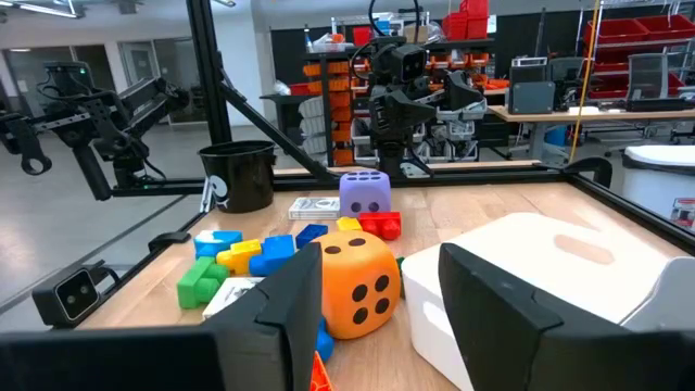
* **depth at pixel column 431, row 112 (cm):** 50
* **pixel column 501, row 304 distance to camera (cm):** 7
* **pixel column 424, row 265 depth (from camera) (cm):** 30
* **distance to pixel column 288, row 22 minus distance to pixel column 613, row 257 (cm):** 400
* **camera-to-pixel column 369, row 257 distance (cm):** 32
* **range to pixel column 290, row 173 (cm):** 83
